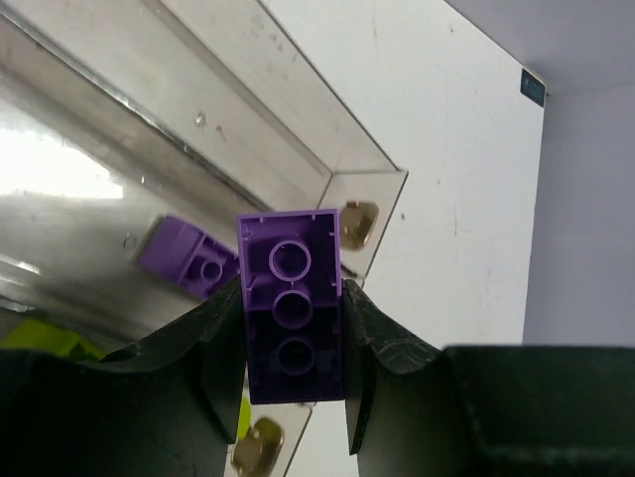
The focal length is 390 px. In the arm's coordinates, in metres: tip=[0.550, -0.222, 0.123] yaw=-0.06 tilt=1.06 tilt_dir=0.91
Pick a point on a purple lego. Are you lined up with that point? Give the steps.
Purple lego: at (291, 288)
Where the gripper would land if it went straight down: (195, 265)
Gap right in the image: about -0.019 m (measured parallel to the ground, though from here the point appears right of the landing spot)
Gap up in the image: about 0.004 m
Image right, in the arm's axes = (cos(yaw), sin(yaw)) = (cos(-0.06), sin(-0.06)) = (0.998, -0.060)
Image up, in the arm's axes = (-sin(yaw), cos(yaw)) = (0.060, 0.998)
Move = gap right * image right + gap up * image up = -0.019 * (0.998, -0.060) + 0.004 * (0.060, 0.998) = (-0.019, 0.005) m
Goal = tip + move = (0.550, -0.222) + (-0.019, 0.005) = (0.531, -0.217) m
Distance to move = sqrt((-0.019)^2 + 0.005^2) = 0.01965 m
Lined up (within 0.02 m)? 0.01965 < 0.02, so yes
